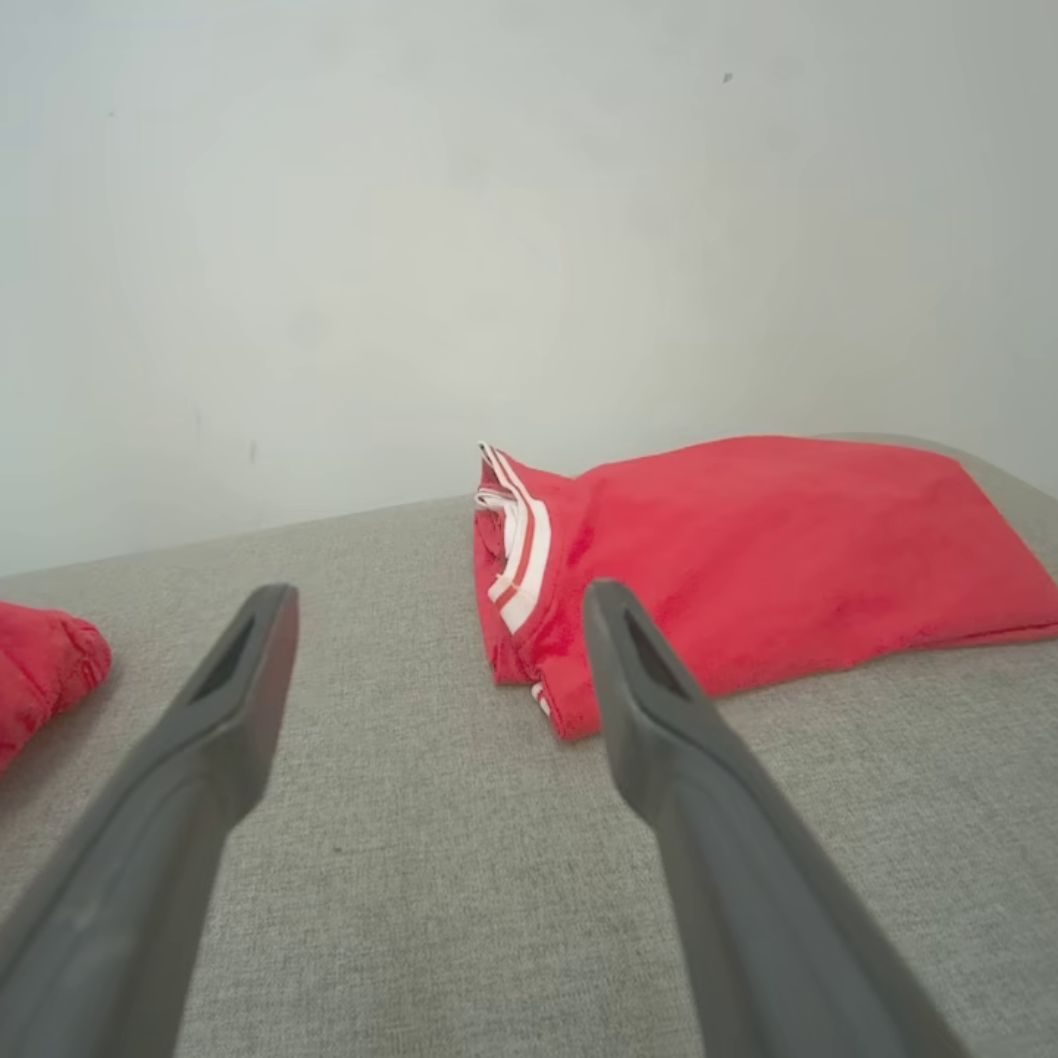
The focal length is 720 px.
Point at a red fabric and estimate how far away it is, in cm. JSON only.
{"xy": [814, 556], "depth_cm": 25.9}
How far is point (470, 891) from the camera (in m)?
0.19
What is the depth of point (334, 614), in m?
0.31
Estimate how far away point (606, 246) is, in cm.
49.4
